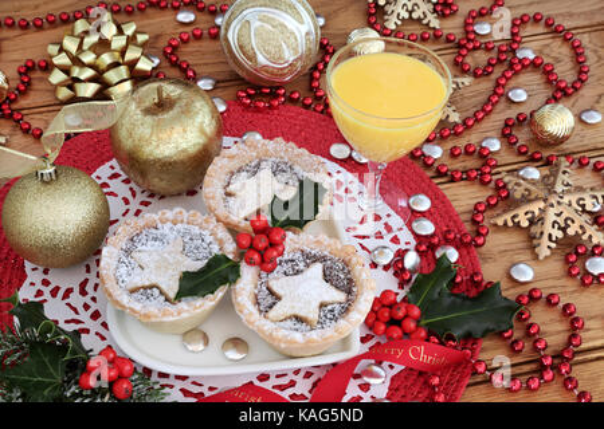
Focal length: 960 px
Quick one: is the yellow drink in glass @ (385,102) under 50 mm wide?
Answer:
nope
To pick up the gold bow @ (98,59), how wide is it across?
Answer:
approximately 68 mm
how wide the mince pie with star pastry @ (306,295) is?
Answer:
approximately 72 mm
